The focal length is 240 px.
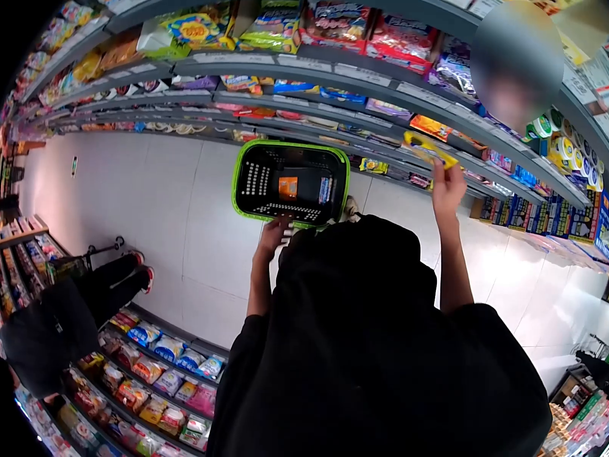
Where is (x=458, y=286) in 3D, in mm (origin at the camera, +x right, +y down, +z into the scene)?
(296, 113, 374)

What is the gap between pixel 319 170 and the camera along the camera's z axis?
4.465ft

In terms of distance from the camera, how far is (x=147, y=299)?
173.9cm

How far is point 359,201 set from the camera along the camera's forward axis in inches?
55.59

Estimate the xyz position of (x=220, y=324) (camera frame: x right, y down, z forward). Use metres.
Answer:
(-0.649, 0.704, 1.570)

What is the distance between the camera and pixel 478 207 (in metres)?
1.161

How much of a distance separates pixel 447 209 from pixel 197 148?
158.8 cm

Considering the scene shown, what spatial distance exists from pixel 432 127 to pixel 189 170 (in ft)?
4.974

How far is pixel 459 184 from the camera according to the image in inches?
15.23

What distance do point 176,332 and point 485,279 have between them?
8.851 feet

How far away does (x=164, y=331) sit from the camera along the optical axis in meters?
1.674

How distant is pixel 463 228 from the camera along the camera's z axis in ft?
4.605

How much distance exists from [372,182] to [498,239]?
3.612 feet

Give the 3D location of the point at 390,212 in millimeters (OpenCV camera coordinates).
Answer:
(537, -107, 1408)

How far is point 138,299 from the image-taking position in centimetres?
175.0

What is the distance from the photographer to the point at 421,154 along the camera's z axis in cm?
45.5
